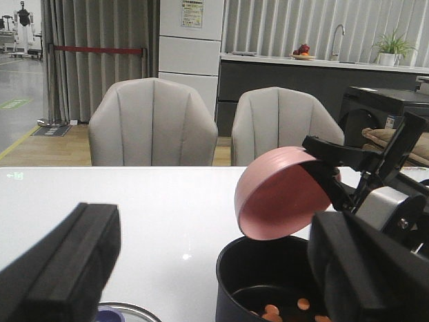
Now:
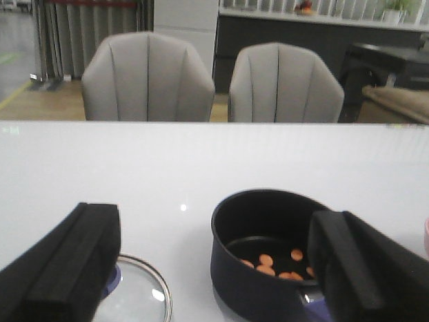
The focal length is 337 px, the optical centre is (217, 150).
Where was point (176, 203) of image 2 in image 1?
[181, 249]
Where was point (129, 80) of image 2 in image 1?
[134, 125]
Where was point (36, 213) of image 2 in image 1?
hidden
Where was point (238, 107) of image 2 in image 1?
[241, 151]
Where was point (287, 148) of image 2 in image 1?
hidden
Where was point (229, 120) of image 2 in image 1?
[232, 164]
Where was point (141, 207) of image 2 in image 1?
[145, 254]
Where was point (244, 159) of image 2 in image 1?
hidden
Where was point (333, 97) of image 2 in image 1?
[333, 139]
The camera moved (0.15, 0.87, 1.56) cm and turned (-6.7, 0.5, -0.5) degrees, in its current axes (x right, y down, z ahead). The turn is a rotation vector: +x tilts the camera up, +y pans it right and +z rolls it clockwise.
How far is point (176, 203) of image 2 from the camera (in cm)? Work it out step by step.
Same point in image 1: (181, 249)
Lens distortion: small
Without the rotation = (181, 249) rotated by (6.7, -0.5, 0.5) degrees = (178, 207)
Parallax in y = 207 - 203 = 4 px, too small to triangulate
Depth by eye ≈ 56.6 cm
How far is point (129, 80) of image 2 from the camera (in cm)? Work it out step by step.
Same point in image 1: (134, 125)
Lens distortion: small
Without the rotation = (134, 125) rotated by (6.7, -0.5, 0.5) degrees = (130, 84)
Parallax in y = 84 - 80 = 4 px, too small to triangulate
Depth by eye ≈ 127.4 cm
